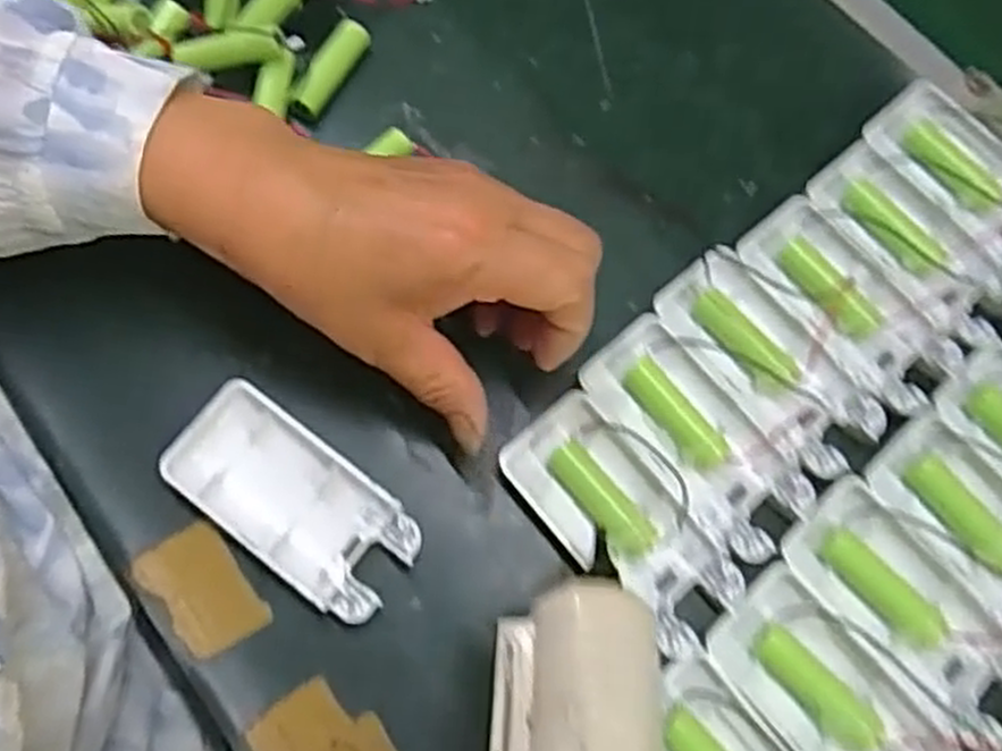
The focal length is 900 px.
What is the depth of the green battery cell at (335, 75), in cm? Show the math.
Edges: (361, 24), (293, 116)
Physical span ~ 5.3 cm
Apparent span = sqrt((361 - 293)**2 + (116 - 24)**2) = 114 px
Distance from the camera = focal length * physical span / apparent span = 900 * 5.3 / 114 = 41.8 cm
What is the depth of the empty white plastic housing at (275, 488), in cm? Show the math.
Edges: (174, 439), (382, 607)
Physical span ~ 10.0 cm
Apparent span = sqrt((382 - 174)**2 + (607 - 439)**2) = 267 px
Distance from the camera = focal length * physical span / apparent span = 900 * 10.0 / 267 = 33.7 cm
